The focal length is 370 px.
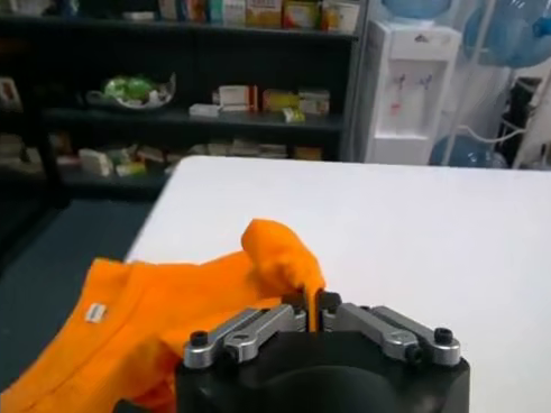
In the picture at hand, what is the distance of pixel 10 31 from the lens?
5.608ft

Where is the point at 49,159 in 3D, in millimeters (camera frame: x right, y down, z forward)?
(-1039, -214, 1737)

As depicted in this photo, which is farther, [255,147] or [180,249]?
[255,147]

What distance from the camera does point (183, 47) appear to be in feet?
5.65

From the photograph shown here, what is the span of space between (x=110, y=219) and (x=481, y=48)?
1.83m

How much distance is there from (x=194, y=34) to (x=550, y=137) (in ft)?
6.36

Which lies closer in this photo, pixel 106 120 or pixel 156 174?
pixel 106 120

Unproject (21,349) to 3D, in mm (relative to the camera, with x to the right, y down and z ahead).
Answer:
(-839, 473, 1243)

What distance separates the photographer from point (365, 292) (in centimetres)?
38.7

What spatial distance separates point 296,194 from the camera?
1.788ft

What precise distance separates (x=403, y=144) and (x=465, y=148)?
1.280ft

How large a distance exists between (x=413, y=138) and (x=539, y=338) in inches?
53.64

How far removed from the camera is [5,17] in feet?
4.94

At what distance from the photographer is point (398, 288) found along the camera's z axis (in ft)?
1.28

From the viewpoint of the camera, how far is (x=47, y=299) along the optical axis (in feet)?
4.67

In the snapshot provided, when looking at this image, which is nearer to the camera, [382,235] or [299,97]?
[382,235]

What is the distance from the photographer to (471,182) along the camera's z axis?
585mm

